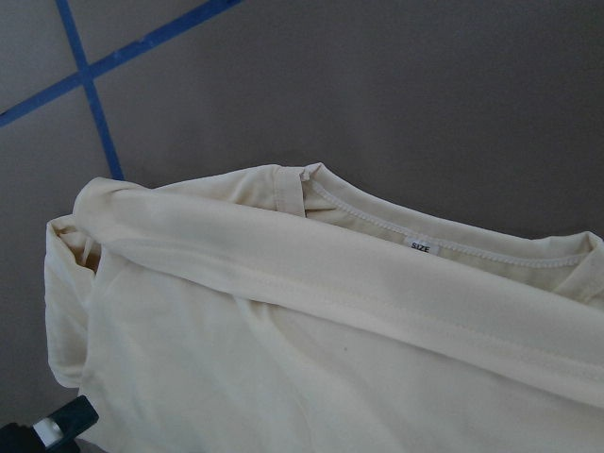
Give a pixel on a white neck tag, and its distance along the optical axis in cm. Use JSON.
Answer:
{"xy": [421, 247], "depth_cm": 25.0}

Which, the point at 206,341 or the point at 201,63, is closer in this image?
the point at 201,63

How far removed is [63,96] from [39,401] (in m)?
0.262

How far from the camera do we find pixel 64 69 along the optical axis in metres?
0.316

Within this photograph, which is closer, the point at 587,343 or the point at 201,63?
the point at 587,343

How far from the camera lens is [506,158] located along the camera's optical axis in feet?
0.767

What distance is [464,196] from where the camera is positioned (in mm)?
243

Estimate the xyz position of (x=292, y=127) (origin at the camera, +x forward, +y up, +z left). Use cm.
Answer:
(26.9, 6.0, 0.7)

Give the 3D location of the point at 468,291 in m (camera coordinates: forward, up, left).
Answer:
(0.229, -0.035, -0.087)

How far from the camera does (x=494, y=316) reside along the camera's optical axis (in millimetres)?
227

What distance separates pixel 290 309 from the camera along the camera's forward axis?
275mm

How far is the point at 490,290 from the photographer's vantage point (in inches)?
8.88

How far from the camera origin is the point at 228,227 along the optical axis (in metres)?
0.278

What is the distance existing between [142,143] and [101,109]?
0.138ft

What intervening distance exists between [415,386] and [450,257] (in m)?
0.079

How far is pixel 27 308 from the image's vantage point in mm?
367

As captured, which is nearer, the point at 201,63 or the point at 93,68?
the point at 201,63

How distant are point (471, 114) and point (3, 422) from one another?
0.472 metres
